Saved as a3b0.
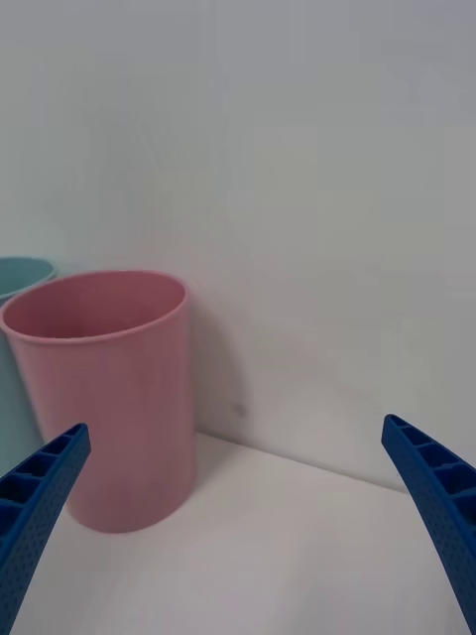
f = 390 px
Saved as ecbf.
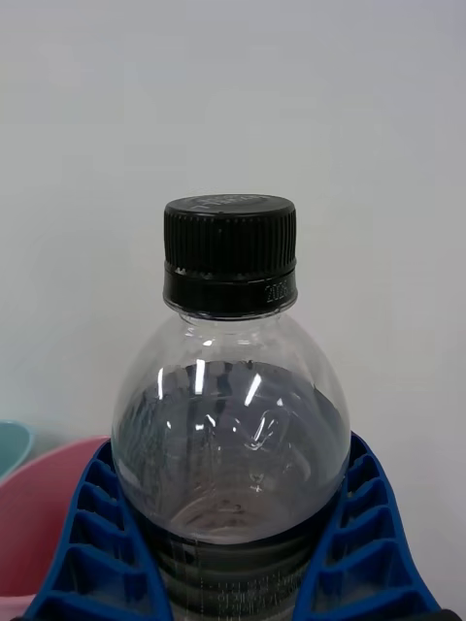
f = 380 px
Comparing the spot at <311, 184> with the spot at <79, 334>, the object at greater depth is the spot at <79, 334>.
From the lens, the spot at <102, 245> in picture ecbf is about 34.2 cm away.
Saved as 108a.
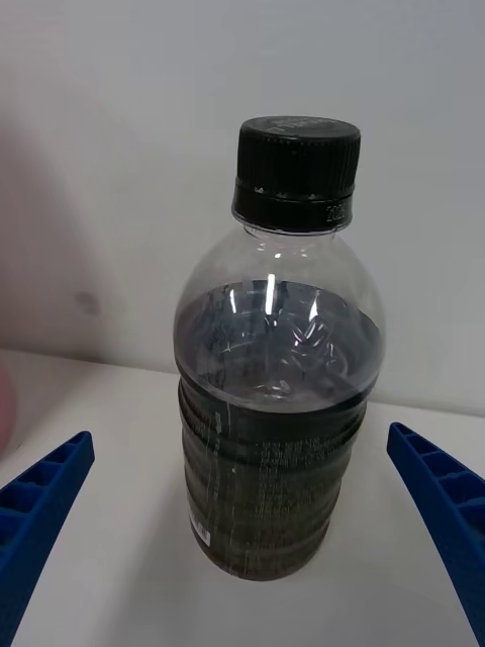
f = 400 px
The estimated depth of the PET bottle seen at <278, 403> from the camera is 11.2 cm.
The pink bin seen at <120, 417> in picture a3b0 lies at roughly 33.0 cm from the camera.
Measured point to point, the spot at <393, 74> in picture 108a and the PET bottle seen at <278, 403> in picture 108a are 15.8 cm apart.
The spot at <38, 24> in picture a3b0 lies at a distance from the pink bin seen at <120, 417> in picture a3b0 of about 38.5 cm.
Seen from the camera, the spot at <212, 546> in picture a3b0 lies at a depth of 37.3 cm.
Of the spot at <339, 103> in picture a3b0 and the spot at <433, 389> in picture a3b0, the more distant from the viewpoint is the spot at <433, 389> in picture a3b0.
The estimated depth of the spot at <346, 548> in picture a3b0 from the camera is 36.8 cm.
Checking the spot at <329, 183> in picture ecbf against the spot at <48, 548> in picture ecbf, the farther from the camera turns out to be the spot at <48, 548> in picture ecbf.
